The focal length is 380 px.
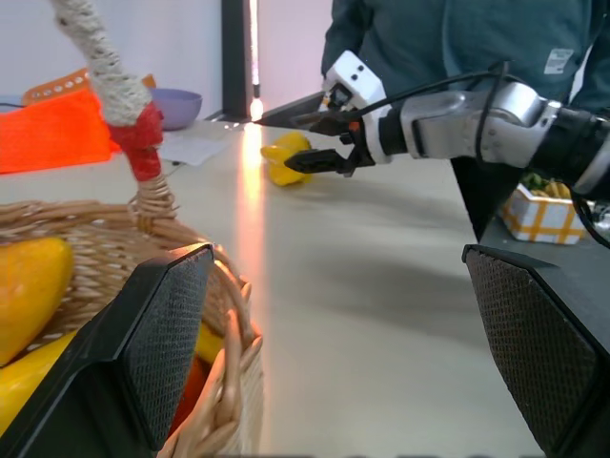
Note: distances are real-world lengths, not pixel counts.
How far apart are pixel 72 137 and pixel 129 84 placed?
49.8 centimetres

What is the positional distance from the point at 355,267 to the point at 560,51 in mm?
600

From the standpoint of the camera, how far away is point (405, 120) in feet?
1.190

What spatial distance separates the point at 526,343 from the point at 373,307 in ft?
0.762

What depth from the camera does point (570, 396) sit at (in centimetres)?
6.2

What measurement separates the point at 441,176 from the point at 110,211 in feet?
1.638

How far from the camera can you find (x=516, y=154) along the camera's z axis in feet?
1.047

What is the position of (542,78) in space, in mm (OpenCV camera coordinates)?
(423, -273, 666)

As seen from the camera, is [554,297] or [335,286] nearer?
[554,297]

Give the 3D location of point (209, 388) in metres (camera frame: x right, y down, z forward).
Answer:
(-0.029, 0.047, 0.112)

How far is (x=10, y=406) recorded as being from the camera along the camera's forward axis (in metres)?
0.178

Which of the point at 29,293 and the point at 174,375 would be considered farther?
the point at 29,293

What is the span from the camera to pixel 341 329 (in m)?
0.281

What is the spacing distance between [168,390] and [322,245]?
1.025 feet

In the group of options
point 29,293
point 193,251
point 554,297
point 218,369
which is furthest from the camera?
point 29,293

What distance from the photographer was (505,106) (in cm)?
30.6

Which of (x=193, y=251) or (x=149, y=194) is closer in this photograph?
(x=193, y=251)

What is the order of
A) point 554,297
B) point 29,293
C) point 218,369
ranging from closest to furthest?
point 554,297
point 218,369
point 29,293

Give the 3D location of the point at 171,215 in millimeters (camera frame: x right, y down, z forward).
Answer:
(-74, -9, 204)

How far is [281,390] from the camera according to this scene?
0.766 ft

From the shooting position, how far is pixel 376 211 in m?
0.454

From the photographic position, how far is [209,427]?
0.110 m

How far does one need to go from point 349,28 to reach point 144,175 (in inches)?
28.73
